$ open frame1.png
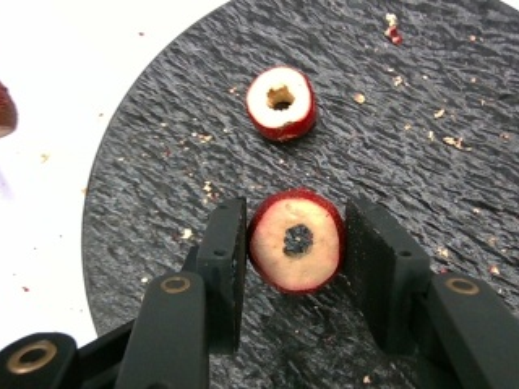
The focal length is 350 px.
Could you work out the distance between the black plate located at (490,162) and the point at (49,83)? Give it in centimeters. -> Going straight from the black plate located at (490,162) to the point at (49,83) covers 23.9 cm.
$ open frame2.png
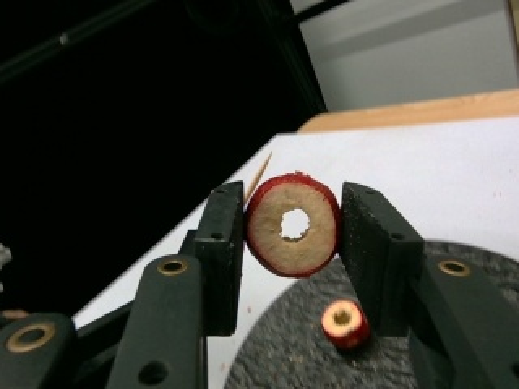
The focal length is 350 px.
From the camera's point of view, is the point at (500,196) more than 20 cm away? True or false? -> true
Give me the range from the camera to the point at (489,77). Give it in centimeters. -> The camera's distance to the point at (489,77) comes out to 140.0 cm.
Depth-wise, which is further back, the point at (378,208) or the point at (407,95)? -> In this photo, of the point at (378,208) and the point at (407,95), the more distant one is the point at (407,95).
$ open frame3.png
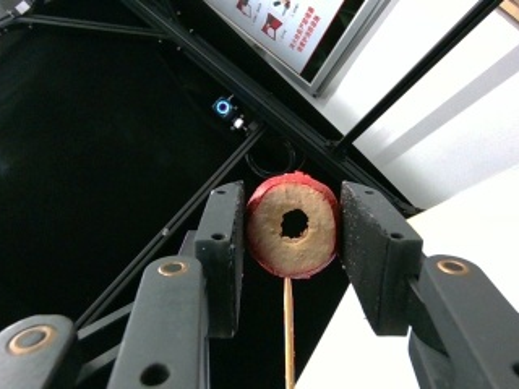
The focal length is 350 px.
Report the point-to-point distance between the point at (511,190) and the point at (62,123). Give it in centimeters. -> The 3D distance between the point at (511,190) and the point at (62,123) comes to 150.8 cm.
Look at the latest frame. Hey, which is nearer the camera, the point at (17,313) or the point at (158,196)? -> Depth-wise, of the point at (17,313) and the point at (158,196), the nearer is the point at (17,313).
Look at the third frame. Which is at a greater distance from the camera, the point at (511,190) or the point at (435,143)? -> Ranking the point at (511,190) and the point at (435,143) by depth, the farther comes out as the point at (435,143).
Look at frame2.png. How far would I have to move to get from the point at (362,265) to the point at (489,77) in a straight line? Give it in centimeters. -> A string stretched from the point at (362,265) to the point at (489,77) would measure 166.7 cm.
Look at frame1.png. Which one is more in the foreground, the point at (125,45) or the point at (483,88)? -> Between the point at (125,45) and the point at (483,88), the one closer to the camera is the point at (483,88).
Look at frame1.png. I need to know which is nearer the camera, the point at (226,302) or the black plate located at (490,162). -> Looking at the point at (226,302) and the black plate located at (490,162), what sits nearer the lens is the point at (226,302).
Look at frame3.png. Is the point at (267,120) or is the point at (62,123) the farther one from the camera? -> Comparing the point at (62,123) and the point at (267,120), the more distant object is the point at (267,120).
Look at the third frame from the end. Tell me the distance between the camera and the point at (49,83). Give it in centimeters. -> Measured from the camera, the point at (49,83) is 21.7 cm away.
